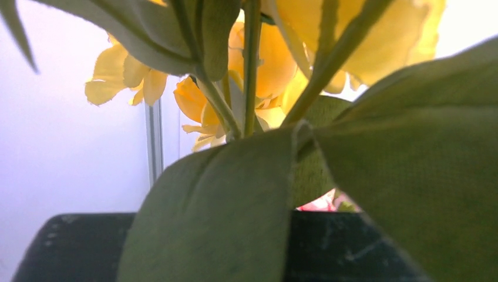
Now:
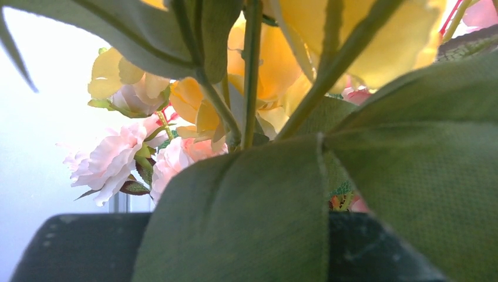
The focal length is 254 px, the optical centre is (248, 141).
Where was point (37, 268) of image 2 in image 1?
on the gripper
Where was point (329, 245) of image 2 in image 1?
on the gripper
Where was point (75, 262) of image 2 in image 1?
on the gripper
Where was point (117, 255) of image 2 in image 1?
on the gripper
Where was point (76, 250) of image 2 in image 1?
on the gripper
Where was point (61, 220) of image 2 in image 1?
on the gripper
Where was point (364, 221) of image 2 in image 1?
on the gripper
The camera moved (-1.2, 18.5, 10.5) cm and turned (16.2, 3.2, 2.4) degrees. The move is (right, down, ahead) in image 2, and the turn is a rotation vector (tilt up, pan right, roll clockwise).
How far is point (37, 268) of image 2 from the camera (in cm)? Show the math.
In image 1: it moves with the camera, so can't triangulate
Depth by eye: about 3.0 cm
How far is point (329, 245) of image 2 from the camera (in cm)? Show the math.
In image 1: it moves with the camera, so can't triangulate
Depth by eye: about 3.2 cm
